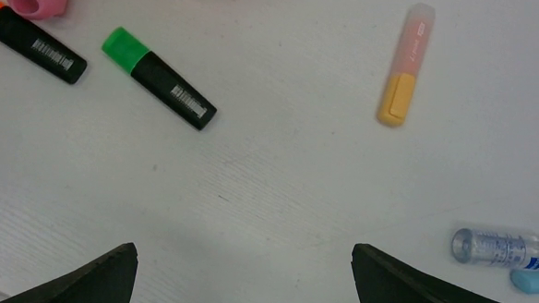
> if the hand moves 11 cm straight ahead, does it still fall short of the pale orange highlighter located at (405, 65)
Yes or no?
yes
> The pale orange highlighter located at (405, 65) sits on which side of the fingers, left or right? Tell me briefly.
Right, that's it.
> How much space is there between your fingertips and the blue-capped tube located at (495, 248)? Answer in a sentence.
The gap is 27.3 cm.
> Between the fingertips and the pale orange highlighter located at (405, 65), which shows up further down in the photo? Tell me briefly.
The fingertips are further down in the photo.
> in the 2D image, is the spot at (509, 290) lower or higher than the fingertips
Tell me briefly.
The spot at (509, 290) is lower in the 2D image.
